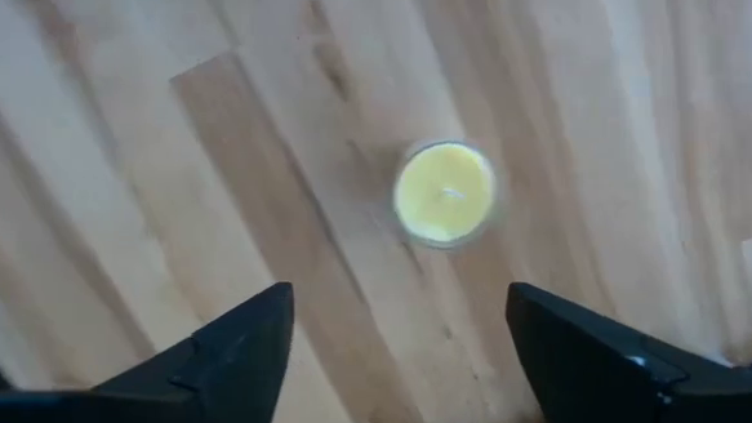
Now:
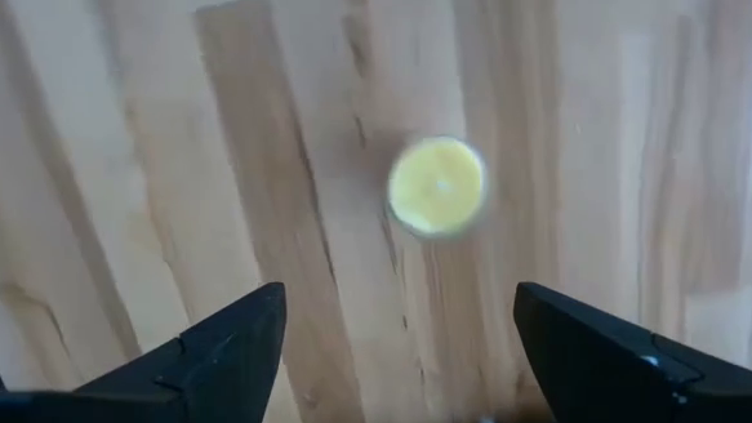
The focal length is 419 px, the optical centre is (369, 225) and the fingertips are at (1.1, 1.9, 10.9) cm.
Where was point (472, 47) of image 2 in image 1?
[449, 46]
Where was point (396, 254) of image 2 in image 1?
[422, 267]
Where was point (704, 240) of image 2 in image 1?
[745, 177]
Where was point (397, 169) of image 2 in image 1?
[399, 185]
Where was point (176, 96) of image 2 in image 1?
[173, 163]
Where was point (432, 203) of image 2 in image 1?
[443, 211]
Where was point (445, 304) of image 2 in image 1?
[484, 306]
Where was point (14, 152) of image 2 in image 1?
[38, 249]
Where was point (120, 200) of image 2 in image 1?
[145, 274]
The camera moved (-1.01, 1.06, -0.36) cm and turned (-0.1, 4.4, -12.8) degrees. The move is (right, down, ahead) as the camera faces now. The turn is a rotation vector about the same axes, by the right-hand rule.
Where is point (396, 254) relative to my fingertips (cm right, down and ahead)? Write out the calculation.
In image 1: (422, 267)
Lens distortion: small
Corrected for the turn = (422, 267) rotated by (0.1, -4.4, 12.8) degrees = (379, 273)
Parallax in y = 273 - 254 = 19 px
Pixels from centre = 273 - 225 = 48 px
Depth = (focal length · move down - pixels from centre · move ahead) / parallax = (419 · 1.06 - 48 · (-0.36)) / 19 = (444.14 - (-17.28)) / 19 = 461.42 / 19 = 24.3 cm
Right of the camera = (x - centre x) · depth / focal length = (396 - 369) · 24.3 / 419 = 1.6 cm
Down from the camera = (y - centre y) · depth / focal length = (254 - 225) · 24.3 / 419 = 1.7 cm
From the fingertips = (right, down, depth) - fingertips = (1.6, 1.7, 24.3) - (1.1, 1.9, 10.9) = (0.5, -0.2, 13.4) cm
Between the fingers? no
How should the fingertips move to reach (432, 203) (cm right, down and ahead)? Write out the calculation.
In image 1: (443, 211)
Lens distortion: small
Corrected for the turn = (443, 211) rotated by (0.1, -4.4, 12.8) degrees = (412, 223)
Parallax in x = 412 - 432 = -20 px
Pixels from centre = 412 - 369 = 43 px
Depth = (focal length · move right - pixels from centre · move ahead) / parallax = (419 · (-1.01) - 43 · (-0.36)) / (-20) = (-423.19 - (-15.48)) / (-20) = -407.71 / (-20) = 20.4 cm
Right of the camera = (x - centre x) · depth / focal length = (432 - 369) · 20.4 / 419 = 3.1 cm
Down from the camera = (y - centre y) · depth / focal length = (203 - 225) · 20.4 / 419 = -1.1 cm
From the fingertips = (right, down, depth) - fingertips = (3.1, -1.1, 20.4) - (1.1, 1.9, 10.9) = (2.0, -3.0, 9.5) cm
Between the fingers? no
